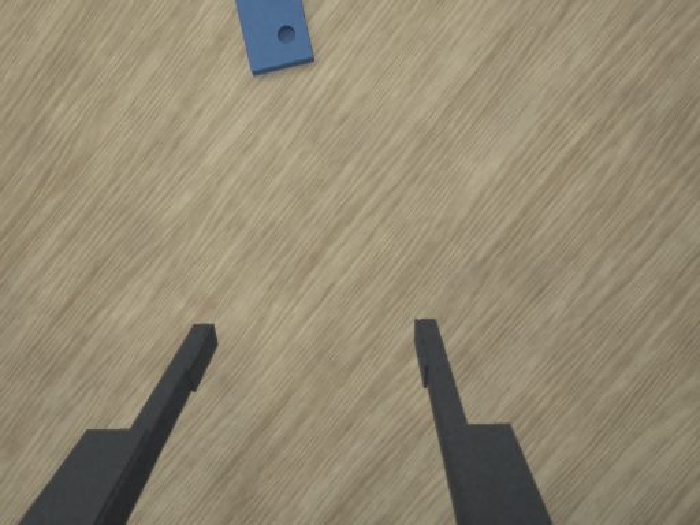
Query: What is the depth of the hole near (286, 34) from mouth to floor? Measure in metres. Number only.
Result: 0.007
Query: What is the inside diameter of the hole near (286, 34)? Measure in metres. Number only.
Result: 0.014
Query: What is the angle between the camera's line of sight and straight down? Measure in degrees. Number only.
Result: 4
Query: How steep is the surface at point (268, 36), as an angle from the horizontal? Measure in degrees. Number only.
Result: 0
